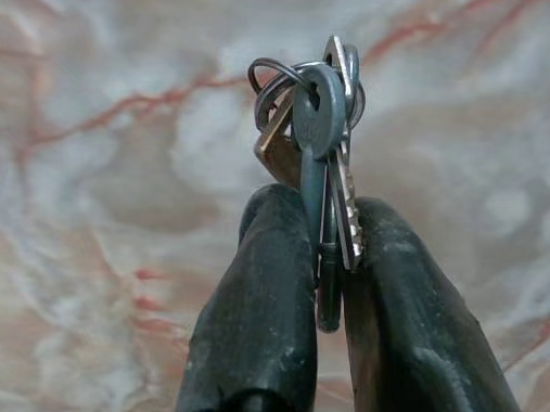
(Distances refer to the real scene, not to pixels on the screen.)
d(the spot at pixel (515,369), the spot at pixel (473,248)) ... 114 mm
the spot at pixel (384,47) depth value ... 188 mm
camera depth of the spot at pixel (309,113) ... 89 mm
